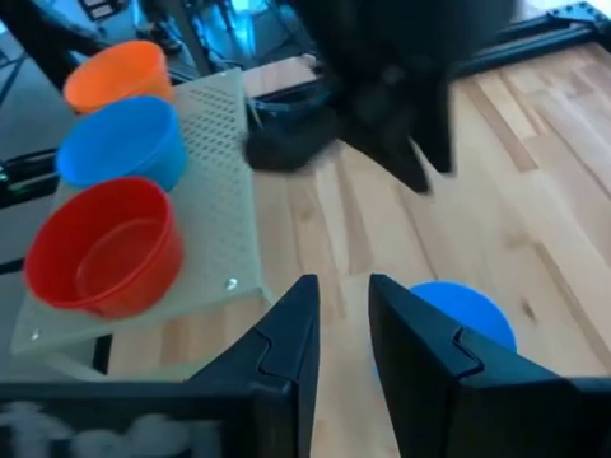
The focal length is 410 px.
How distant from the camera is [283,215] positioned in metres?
0.540

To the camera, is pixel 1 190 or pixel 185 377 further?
pixel 1 190

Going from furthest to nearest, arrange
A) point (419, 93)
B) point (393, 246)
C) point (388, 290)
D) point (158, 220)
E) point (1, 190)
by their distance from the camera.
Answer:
point (1, 190)
point (393, 246)
point (158, 220)
point (419, 93)
point (388, 290)

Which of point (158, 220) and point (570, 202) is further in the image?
point (570, 202)

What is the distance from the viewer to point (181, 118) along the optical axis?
18.91 inches

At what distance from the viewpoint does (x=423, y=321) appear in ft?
0.260

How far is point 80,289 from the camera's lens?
0.343 meters

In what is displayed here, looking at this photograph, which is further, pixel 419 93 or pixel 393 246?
pixel 393 246

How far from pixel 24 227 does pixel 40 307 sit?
6.531 feet

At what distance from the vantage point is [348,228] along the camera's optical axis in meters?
0.504

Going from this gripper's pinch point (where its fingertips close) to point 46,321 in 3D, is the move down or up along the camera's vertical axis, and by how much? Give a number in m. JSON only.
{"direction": "down", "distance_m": 0.059}

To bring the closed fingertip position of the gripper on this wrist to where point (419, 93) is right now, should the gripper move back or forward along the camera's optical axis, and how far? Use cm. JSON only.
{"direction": "forward", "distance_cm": 13.8}

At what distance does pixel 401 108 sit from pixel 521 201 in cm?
31.1

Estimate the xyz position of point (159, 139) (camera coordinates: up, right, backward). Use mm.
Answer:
(89, -145, -415)

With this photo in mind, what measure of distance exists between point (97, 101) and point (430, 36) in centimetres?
41.5

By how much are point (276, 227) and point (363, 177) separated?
13.1 centimetres

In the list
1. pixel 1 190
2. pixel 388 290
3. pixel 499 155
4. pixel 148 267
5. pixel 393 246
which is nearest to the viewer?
pixel 388 290

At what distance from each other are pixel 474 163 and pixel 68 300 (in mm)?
462

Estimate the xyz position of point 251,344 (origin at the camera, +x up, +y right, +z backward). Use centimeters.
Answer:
(-1.9, -0.9, -7.0)

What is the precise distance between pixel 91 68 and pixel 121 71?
3.6cm

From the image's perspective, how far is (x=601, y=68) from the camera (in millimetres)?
564

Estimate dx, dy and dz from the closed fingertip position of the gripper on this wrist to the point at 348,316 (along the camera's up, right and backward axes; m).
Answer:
(-0.074, 0.033, -0.329)

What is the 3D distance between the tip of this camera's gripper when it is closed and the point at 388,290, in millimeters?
15

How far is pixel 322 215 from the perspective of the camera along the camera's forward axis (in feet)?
1.723

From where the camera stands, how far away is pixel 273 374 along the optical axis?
0.060m

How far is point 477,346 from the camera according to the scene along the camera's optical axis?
0.069 meters

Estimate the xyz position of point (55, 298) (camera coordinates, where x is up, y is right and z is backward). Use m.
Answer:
(-0.051, -0.185, -0.308)
